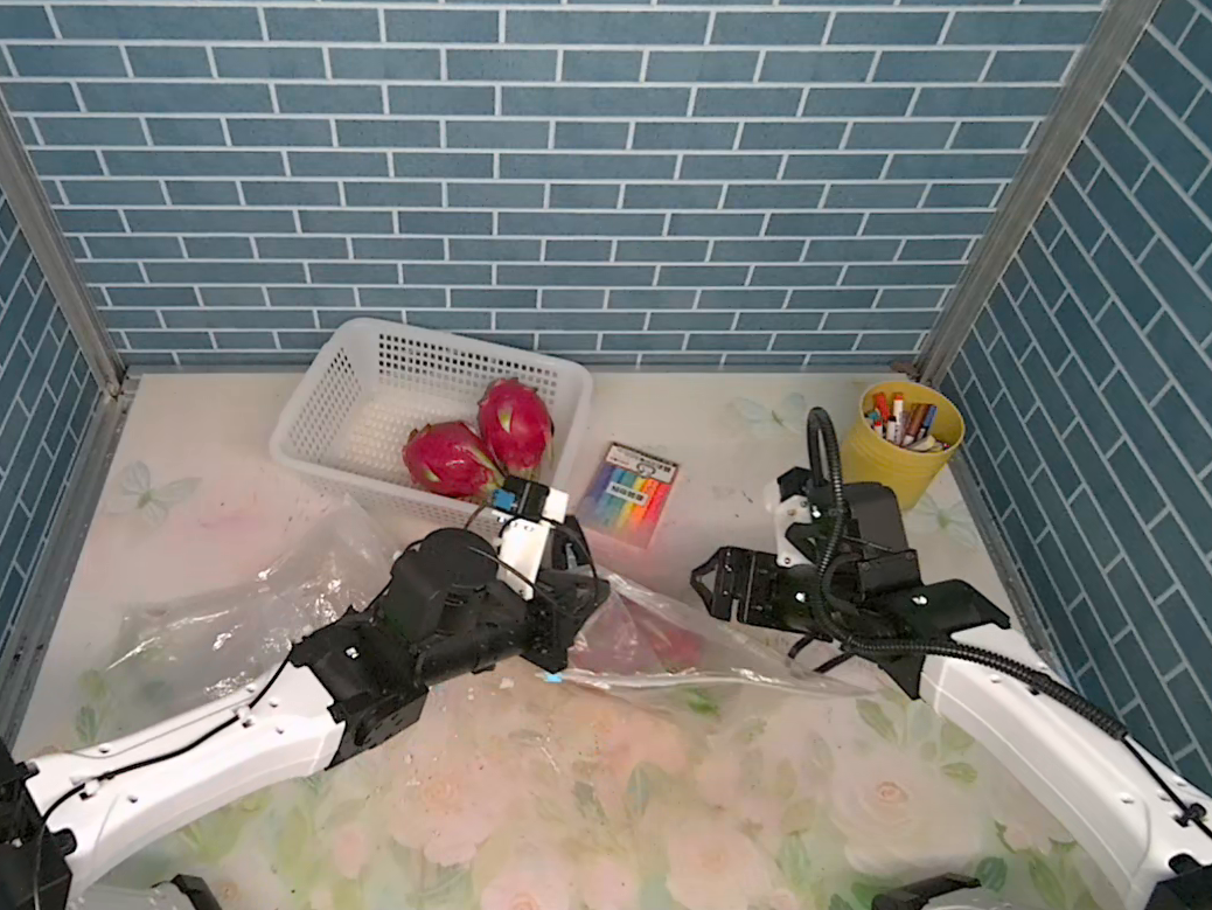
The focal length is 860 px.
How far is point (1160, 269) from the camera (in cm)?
85.0
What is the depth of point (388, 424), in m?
1.173
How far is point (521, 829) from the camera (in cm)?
83.9
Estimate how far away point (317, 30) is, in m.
0.900
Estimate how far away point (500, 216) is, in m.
1.069
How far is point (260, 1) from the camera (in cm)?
87.6
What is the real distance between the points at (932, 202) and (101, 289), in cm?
108.4
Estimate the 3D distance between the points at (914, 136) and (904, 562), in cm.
58.9
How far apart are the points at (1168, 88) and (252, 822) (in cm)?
114.9
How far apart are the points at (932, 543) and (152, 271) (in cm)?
105.9
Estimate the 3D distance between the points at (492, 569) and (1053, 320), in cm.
81.7
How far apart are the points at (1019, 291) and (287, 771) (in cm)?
103.7
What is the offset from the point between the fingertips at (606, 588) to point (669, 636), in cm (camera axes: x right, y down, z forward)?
6.9, 5.6, 6.7
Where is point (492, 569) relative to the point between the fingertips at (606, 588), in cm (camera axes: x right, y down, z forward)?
-10.0, -3.8, -15.6
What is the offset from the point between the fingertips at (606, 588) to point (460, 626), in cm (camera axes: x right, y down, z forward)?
-12.2, 0.3, -14.9
